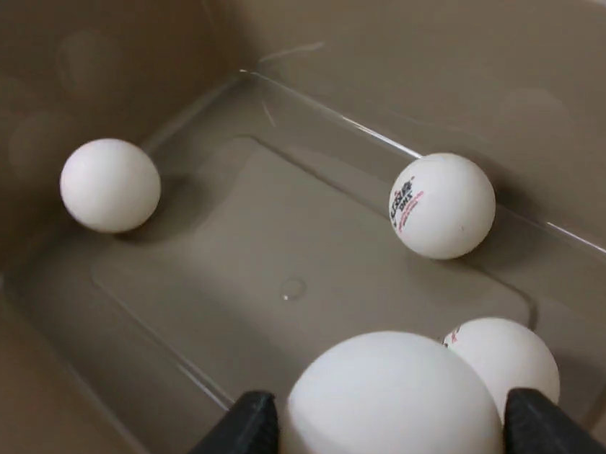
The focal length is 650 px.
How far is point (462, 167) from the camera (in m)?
0.240
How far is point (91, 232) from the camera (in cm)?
30.6
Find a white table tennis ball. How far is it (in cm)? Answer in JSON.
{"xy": [391, 427], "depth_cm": 10.0}
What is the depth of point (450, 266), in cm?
25.9
